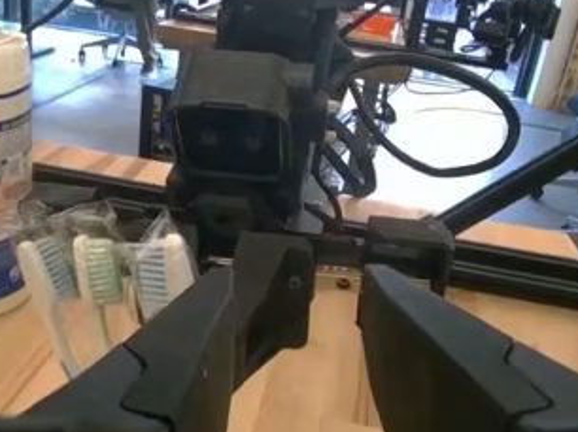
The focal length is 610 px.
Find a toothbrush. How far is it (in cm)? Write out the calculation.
Pixel: (161, 261)
Opposite edges: (137, 285), (192, 265)
Span in pixels = √((192 − 137)² + (285 − 265)²) = 59 px
Physical span ≈ 2.1 cm
Distance from the camera = focal length × physical span / span in pixels = 610 × 2.1 / 59 = 21.7 cm
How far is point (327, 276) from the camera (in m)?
0.608
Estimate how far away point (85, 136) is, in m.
3.170
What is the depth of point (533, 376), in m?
0.066
